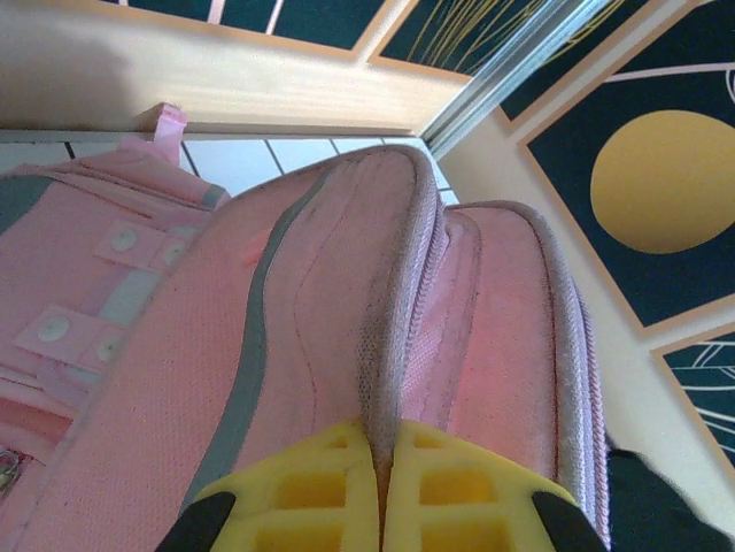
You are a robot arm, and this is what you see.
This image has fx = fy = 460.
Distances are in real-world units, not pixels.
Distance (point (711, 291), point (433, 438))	25.2 inches
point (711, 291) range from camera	22.1 inches
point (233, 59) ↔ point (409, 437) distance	17.1 inches
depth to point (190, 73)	16.2 inches
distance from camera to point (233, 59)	16.6 inches
